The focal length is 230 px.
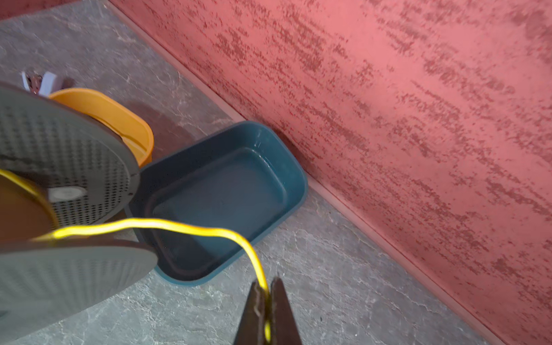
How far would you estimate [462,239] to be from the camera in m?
0.362

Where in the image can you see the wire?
[169, 226]

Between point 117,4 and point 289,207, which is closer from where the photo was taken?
point 289,207

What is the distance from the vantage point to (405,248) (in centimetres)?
45.1

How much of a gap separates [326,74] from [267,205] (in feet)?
0.705

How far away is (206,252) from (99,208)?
184 mm

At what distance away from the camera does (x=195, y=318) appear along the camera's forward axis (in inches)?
11.94

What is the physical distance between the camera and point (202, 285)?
321mm

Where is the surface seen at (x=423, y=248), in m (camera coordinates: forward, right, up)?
(0.421, 0.254, -0.123)

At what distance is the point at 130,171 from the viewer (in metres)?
0.160

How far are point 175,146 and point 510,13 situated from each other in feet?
1.411

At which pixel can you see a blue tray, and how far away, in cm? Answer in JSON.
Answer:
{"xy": [293, 173], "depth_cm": 39.0}

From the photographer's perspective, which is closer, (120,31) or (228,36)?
(228,36)

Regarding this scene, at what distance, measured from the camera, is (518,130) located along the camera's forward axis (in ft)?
0.796

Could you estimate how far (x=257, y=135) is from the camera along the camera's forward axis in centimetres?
40.7

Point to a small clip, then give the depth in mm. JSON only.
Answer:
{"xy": [38, 81], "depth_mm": 350}

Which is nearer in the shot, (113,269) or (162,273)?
(113,269)

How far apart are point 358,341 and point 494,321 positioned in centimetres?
26.8

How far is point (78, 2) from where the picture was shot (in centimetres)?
47.5

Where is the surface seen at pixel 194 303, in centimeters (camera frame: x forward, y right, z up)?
(31.0, -11.0, -16.4)
